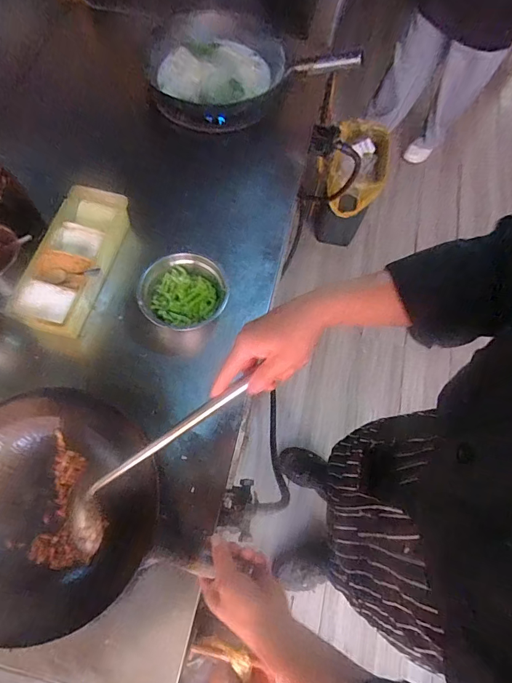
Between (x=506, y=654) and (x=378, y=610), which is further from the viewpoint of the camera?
(x=378, y=610)

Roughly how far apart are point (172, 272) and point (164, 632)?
0.624 meters

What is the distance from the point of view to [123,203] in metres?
0.827

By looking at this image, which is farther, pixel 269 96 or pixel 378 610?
pixel 269 96

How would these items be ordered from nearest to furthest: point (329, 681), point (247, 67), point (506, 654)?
point (506, 654)
point (329, 681)
point (247, 67)

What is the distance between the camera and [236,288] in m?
0.822

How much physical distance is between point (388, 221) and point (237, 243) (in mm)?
1568

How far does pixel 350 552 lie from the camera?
2.270 ft

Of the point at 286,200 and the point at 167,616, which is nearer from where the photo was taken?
the point at 167,616

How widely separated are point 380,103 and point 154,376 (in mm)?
1867

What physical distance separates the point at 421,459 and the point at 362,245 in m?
1.634

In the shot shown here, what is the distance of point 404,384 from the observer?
4.700 ft

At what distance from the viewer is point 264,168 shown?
3.188 feet

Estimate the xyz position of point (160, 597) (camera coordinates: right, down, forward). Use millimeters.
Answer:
(-151, 407, 595)

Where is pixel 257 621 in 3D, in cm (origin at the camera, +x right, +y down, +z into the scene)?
(0.2, 31.0, 41.8)

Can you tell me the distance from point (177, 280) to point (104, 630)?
23.64 inches

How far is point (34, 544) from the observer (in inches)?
23.63

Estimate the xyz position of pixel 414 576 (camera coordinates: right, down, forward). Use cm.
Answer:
(18.3, 27.2, 44.9)

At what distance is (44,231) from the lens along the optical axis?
80.7 centimetres

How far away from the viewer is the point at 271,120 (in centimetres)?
105.8

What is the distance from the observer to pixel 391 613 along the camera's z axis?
54.0cm

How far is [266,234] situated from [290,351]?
516 mm

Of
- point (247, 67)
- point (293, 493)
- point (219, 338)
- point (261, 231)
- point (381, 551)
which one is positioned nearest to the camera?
point (381, 551)
